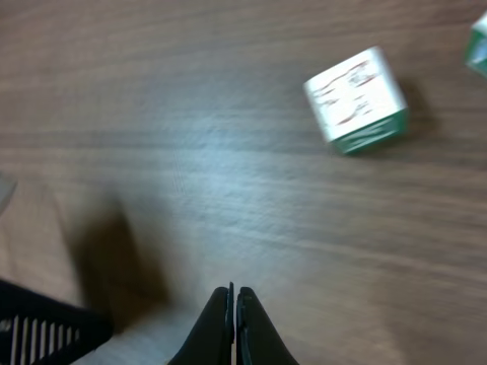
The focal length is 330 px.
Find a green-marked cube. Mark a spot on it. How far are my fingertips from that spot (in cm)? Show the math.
Where the fingertips would meet: at (233, 302), depth ≈ 9.5 cm
Green-marked cube: at (357, 102), depth ≈ 13.4 cm
Ahead = object depth − fingertip depth = 13.4 − 9.5 = 3.9 cm
Right of the fingertips ≈ 5.1 cm
Down from the fingertips ≈ -6.7 cm
Straight-line distance = √(ahead² + right² + down²) = √(3.9² + 5.1² + (-6.7)²) = 9.3 cm
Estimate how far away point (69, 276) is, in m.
0.245
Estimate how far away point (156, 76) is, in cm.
23.2
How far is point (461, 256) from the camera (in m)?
0.138
